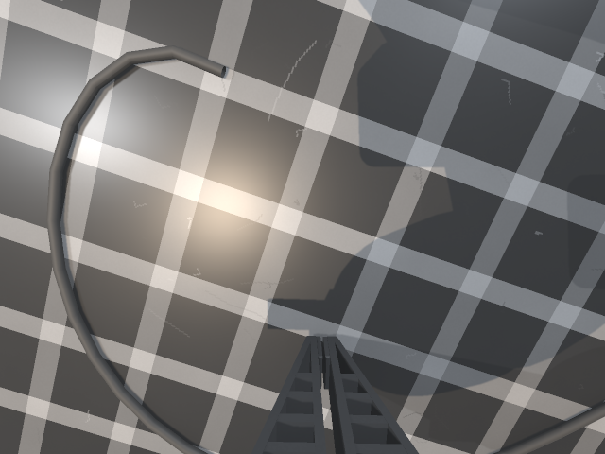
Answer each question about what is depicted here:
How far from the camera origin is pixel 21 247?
0.138 m

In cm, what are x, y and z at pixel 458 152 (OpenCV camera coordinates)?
(6.6, -3.1, 12.5)

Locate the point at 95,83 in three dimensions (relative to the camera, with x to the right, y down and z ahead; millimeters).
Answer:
(-83, -57, 119)

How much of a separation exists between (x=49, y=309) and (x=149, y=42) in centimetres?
13.2

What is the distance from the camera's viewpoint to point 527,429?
151mm

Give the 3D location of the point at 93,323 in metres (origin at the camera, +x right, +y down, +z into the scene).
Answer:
(-0.102, 0.047, 0.144)

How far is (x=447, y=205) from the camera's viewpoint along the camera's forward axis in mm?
130

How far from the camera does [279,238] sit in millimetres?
134

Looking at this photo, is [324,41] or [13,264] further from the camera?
[13,264]

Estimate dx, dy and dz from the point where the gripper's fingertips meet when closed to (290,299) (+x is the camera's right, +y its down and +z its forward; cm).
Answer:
(-1.4, -2.5, -0.1)

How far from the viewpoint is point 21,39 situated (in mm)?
120

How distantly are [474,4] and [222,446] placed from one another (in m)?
0.234

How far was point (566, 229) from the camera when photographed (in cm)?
13.1

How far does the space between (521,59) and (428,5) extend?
4.3cm

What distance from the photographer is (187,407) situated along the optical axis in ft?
0.501

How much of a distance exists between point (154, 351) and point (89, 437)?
65mm

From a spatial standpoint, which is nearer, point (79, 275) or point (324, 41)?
point (324, 41)

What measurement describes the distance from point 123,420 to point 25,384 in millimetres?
53

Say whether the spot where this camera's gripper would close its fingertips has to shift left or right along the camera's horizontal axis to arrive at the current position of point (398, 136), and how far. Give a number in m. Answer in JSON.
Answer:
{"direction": "right", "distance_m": 0.031}

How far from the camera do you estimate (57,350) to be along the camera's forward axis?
0.485ft

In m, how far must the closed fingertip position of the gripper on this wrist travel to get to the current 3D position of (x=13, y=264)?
0.150

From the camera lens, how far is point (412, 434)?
6.02 inches

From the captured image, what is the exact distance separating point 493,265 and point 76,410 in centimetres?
22.0
